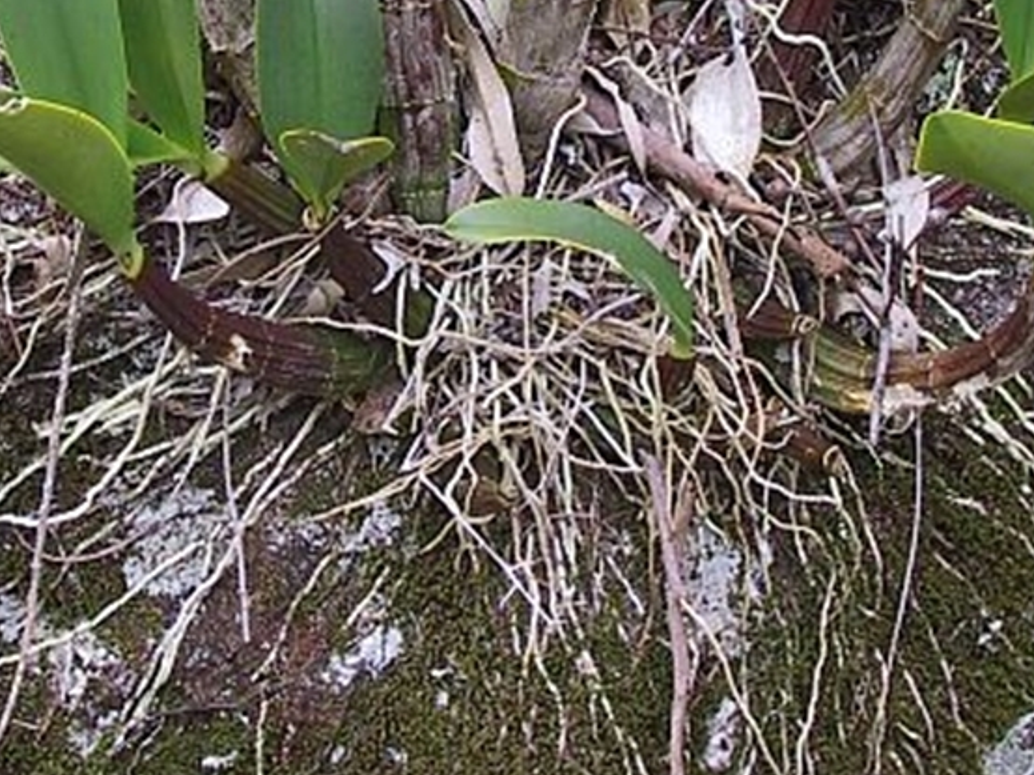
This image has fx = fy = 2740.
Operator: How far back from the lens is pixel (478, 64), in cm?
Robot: 97.3 cm
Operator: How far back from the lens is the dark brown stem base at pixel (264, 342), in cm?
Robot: 93.2 cm
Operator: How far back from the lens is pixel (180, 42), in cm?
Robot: 88.0 cm
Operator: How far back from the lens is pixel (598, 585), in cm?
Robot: 98.1 cm
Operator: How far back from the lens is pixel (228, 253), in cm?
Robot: 97.8 cm
